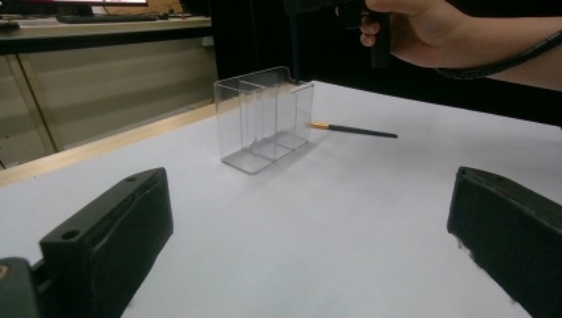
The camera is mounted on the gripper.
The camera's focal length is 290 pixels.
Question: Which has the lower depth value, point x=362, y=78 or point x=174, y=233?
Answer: point x=174, y=233

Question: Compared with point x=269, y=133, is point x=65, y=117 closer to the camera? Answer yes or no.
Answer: no

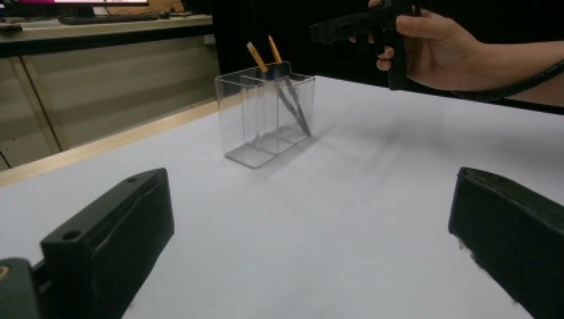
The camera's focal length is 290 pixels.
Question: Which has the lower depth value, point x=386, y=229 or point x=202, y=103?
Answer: point x=386, y=229

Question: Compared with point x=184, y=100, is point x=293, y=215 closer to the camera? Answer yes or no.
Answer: yes

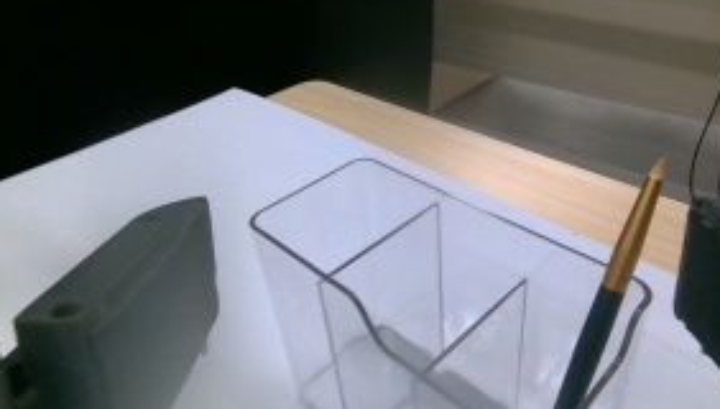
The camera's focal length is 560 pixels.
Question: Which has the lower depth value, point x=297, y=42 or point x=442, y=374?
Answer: point x=442, y=374

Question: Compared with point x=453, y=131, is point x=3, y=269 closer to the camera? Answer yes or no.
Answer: yes

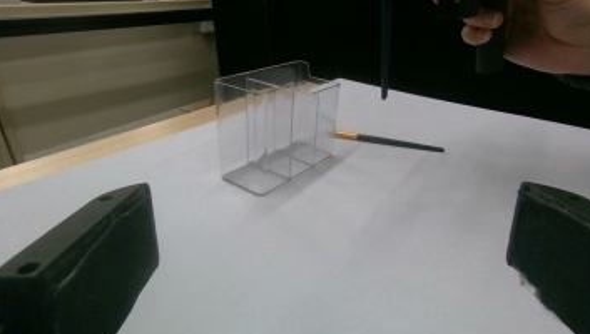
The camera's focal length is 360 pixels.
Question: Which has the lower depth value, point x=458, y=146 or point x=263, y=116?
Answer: point x=263, y=116

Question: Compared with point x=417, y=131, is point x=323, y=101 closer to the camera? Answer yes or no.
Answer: yes

